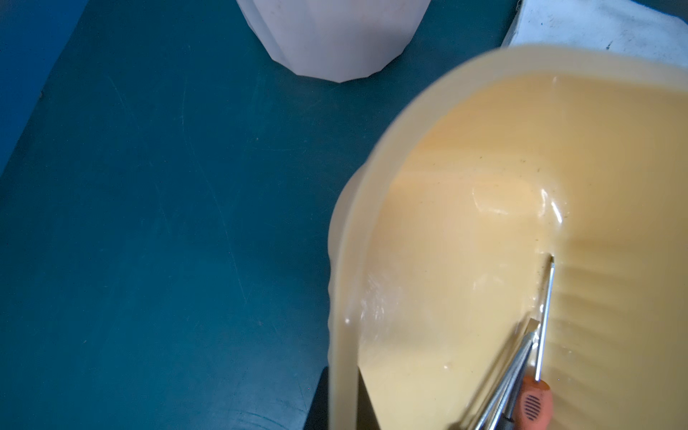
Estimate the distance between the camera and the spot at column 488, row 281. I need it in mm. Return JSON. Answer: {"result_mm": 143}
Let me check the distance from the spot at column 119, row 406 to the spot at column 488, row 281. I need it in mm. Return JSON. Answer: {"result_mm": 258}
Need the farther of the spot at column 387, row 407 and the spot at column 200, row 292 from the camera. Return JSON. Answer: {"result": "spot at column 200, row 292"}
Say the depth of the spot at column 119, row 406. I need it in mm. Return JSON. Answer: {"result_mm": 166}
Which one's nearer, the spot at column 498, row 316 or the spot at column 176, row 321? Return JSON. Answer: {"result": "spot at column 498, row 316"}
